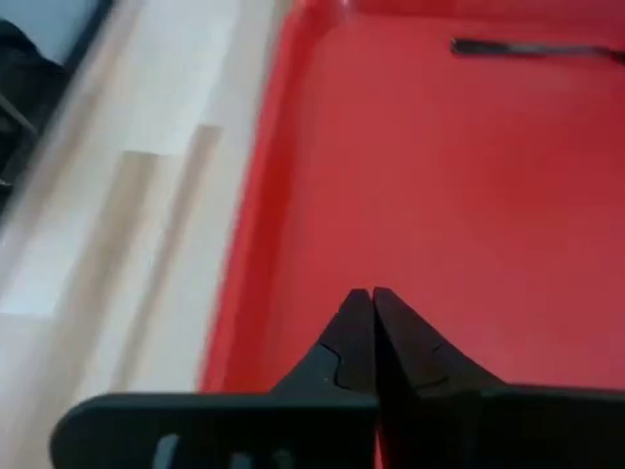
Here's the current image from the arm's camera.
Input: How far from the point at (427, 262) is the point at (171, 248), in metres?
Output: 0.140 m
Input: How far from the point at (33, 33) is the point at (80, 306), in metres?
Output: 0.236 m
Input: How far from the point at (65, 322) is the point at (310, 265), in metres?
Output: 0.129 m
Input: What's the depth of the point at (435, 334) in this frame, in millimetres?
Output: 77 mm
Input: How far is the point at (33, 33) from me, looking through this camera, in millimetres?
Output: 326 mm
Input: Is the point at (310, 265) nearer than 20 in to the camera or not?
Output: yes
